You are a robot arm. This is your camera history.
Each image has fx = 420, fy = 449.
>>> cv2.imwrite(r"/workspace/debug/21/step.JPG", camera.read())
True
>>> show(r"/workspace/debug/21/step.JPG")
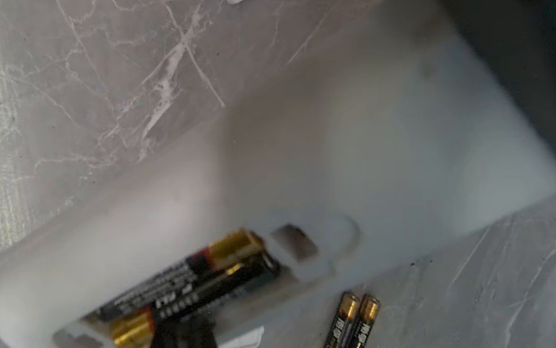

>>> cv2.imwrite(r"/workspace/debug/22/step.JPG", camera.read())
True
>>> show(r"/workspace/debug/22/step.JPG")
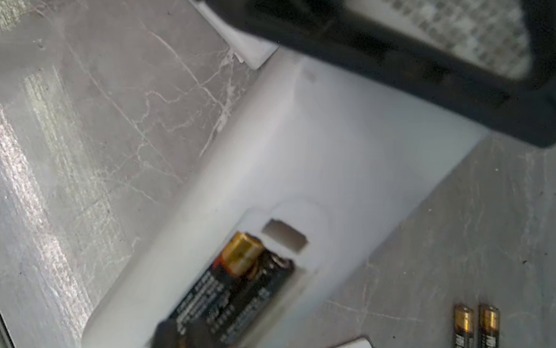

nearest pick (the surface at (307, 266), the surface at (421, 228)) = the surface at (307, 266)
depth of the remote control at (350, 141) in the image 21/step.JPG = 0.071 meters
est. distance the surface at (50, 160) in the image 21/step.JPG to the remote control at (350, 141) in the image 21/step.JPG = 0.179 meters
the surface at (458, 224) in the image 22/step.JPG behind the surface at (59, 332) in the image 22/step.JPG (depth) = 0.059 meters
